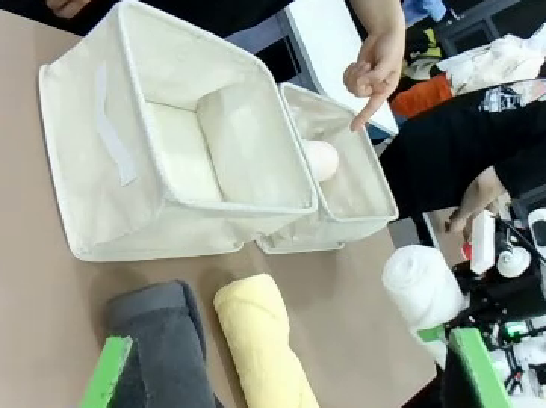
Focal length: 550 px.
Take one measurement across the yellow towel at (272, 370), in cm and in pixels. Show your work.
Actual size: about 7.0 cm
Edge pixels: (241, 382), (299, 361)
Apparent size = sqrt((299 - 241)^2 + (382 - 361)^2) = 62 px
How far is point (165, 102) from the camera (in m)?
0.68
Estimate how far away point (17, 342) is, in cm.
39.5
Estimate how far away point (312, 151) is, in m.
0.87
